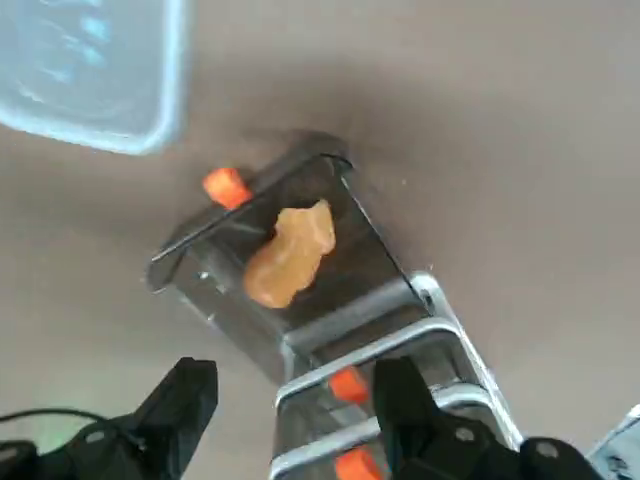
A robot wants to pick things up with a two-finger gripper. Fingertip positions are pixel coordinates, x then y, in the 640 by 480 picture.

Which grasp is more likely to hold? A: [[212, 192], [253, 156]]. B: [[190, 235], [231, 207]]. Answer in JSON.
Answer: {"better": "A", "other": "misses"}

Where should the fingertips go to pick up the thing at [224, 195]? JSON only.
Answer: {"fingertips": [[221, 207], [247, 143]]}

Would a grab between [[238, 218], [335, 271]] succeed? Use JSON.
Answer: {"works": false, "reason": "blocked"}

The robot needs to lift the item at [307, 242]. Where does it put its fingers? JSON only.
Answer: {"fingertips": [[233, 267], [348, 216]]}

